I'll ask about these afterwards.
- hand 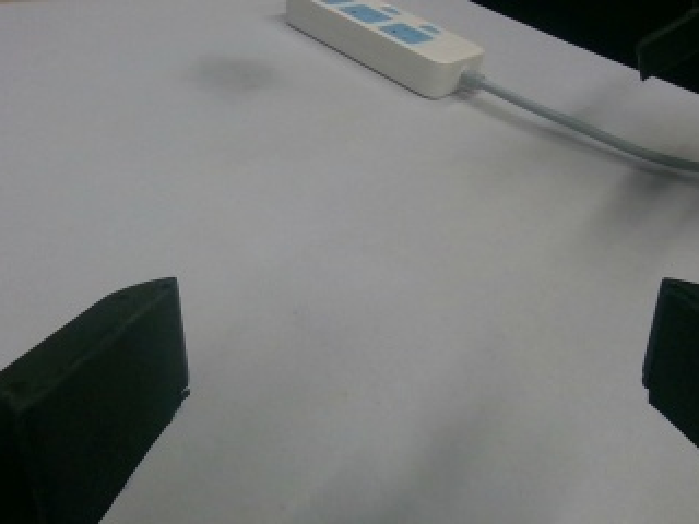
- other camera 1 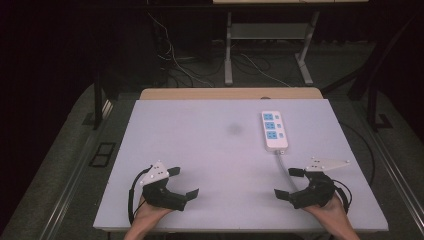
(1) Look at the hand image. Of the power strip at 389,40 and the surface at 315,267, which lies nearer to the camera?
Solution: the surface at 315,267
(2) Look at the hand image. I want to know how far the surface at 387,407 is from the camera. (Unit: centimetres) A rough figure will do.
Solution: 17 centimetres
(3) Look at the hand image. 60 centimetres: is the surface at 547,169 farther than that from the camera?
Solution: no
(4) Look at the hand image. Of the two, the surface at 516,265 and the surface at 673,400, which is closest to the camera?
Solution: the surface at 673,400
